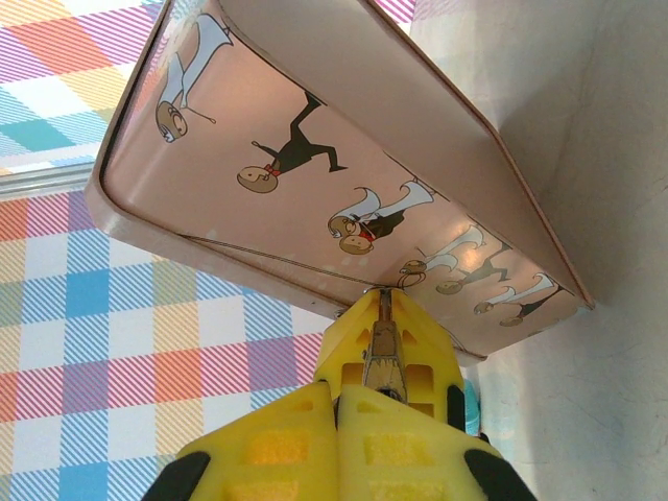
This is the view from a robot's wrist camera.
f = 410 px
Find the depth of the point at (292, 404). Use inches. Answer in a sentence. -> The distance between the lens and the point at (292, 404) is 3 inches.
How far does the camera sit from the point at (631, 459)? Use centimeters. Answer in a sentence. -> The point at (631, 459) appears at a camera distance of 22 centimeters.
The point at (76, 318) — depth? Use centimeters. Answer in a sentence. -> Along the camera's viewing axis, the point at (76, 318) is 78 centimeters out.
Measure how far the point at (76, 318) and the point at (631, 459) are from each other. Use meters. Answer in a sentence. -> Between the point at (76, 318) and the point at (631, 459), the distance is 0.86 meters.
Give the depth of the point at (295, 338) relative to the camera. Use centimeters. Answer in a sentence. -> The distance between the lens and the point at (295, 338) is 74 centimeters.
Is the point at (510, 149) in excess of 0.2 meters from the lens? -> yes
